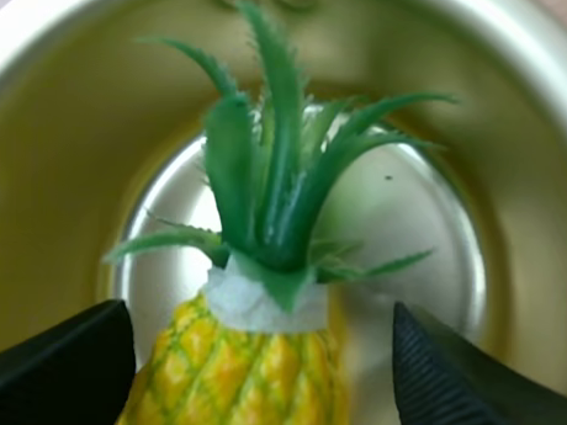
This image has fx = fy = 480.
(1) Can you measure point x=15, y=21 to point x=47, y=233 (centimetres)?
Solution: Looks like 6.7 centimetres.
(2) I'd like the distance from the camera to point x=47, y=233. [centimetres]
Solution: It's roughly 15.3 centimetres from the lens.
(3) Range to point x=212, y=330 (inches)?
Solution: Looks like 4.1 inches.
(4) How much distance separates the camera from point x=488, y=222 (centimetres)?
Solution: Looks like 14.7 centimetres.
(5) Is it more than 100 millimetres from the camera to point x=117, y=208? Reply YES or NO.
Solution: YES
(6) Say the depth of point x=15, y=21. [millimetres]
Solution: Roughly 110 millimetres from the viewpoint.
